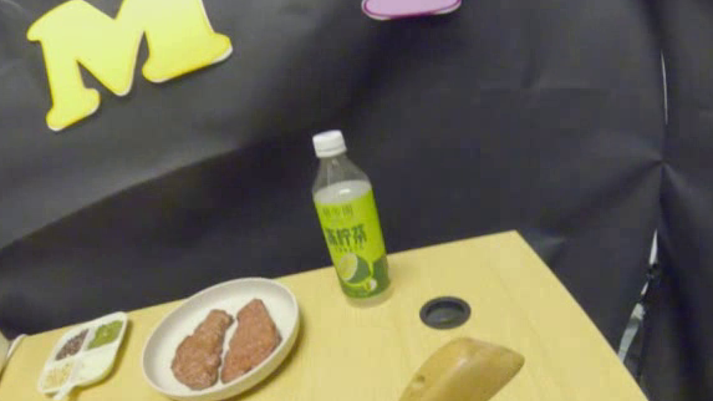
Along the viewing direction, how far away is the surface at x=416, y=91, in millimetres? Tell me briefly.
Maybe 633 mm.
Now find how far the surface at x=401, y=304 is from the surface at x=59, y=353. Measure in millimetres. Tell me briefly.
Close to 546 mm.
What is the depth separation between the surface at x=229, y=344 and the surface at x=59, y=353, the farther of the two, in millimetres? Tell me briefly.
Around 65 mm deeper.
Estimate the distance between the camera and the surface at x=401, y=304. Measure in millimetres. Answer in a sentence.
The depth is 432 mm.
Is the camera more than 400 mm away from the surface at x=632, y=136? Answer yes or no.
yes
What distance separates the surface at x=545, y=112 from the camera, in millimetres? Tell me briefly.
643 mm.
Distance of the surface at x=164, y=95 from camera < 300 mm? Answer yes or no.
no
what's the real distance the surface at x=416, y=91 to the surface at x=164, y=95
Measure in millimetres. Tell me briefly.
Around 401 mm.
